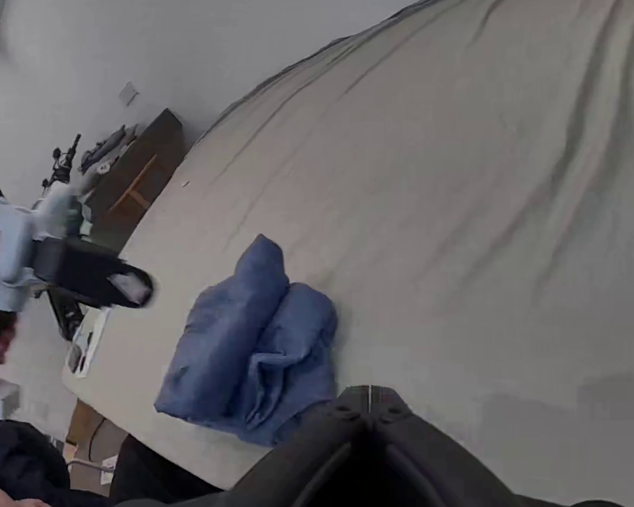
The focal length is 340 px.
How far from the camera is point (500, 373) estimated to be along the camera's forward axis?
0.204 m

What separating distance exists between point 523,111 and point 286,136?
55.9cm

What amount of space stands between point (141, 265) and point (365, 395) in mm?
963

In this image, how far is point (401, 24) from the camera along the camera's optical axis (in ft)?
3.088

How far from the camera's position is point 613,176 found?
0.222 meters

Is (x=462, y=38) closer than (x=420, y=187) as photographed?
No

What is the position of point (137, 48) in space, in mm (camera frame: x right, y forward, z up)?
(-1041, 1498, 1115)

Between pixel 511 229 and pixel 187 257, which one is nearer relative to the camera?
pixel 511 229

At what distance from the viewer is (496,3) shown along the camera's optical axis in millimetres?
649

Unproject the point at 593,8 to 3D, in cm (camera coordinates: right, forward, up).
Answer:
(52.6, 38.7, 50.2)

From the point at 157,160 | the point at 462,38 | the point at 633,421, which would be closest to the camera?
the point at 633,421

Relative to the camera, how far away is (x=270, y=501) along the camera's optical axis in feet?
0.185

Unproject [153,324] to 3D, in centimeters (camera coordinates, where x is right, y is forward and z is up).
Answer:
(-32.3, 60.8, -13.7)

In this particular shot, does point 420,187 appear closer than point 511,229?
No

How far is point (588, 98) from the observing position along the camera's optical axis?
11.36 inches

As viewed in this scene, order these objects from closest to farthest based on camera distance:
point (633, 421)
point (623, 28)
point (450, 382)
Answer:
1. point (633, 421)
2. point (450, 382)
3. point (623, 28)

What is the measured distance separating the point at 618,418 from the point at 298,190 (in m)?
0.522

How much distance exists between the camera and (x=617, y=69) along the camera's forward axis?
0.278 metres

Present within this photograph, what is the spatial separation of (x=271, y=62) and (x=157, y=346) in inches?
55.09

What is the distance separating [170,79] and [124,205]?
0.732 metres

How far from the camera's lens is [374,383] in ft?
0.866

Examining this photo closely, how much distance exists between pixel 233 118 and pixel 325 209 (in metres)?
1.110

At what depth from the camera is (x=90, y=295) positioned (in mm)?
251
